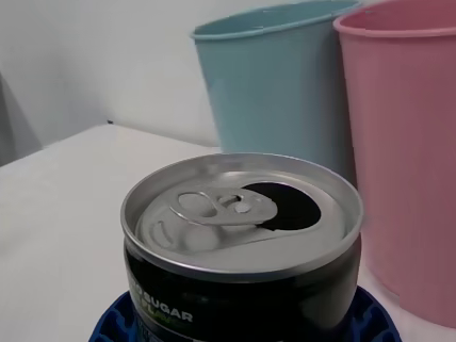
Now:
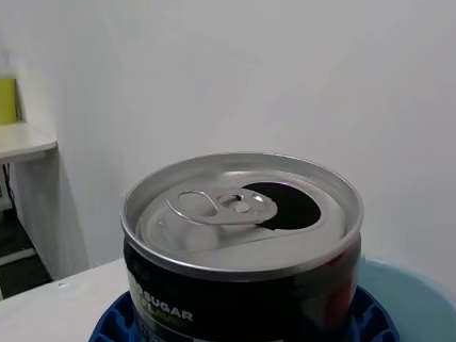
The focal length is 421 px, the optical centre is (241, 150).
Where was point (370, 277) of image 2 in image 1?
[290, 13]
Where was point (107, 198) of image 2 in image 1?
[60, 92]
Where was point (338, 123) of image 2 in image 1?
out of view
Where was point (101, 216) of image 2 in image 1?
[59, 115]
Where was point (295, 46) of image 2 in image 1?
out of view
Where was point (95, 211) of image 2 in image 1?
[51, 113]
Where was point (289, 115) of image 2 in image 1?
out of view
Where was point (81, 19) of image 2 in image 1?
out of view
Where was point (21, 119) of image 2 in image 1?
out of view
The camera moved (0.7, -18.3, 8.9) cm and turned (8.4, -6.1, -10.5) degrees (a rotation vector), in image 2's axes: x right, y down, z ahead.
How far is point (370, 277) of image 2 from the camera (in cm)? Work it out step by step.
Same point in image 1: (290, 13)
Lens distortion: small
Corrected for the turn = (290, 13) rotated by (-8.4, 6.1, 10.5) degrees = (352, 91)
Parallax in y = 91 - 277 = -186 px
Pixels from centre = 91 - 150 = -59 px
Depth = (focal length × move down - pixels from centre × move ahead) / parallax = (421 × (-18.3) - (-59) × 8.9) / (-186) = (-7704.3 - (-525.1)) / (-186) = -7179.2 / (-186) = 38.6 cm
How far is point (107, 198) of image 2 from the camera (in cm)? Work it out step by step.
Same point in image 1: (60, 92)
Lens distortion: small
Corrected for the turn = (60, 92) rotated by (-8.4, 6.1, 10.5) degrees = (120, 128)
Parallax in y = 128 - 198 = -70 px
Pixels from centre = 128 - 150 = -22 px
Depth = (focal length × move down - pixels from centre × move ahead) / parallax = (421 × (-18.3) - (-22) × 8.9) / (-70) = (-7704.3 - (-195.8)) / (-70) = -7508.5 / (-70) = 107.3 cm
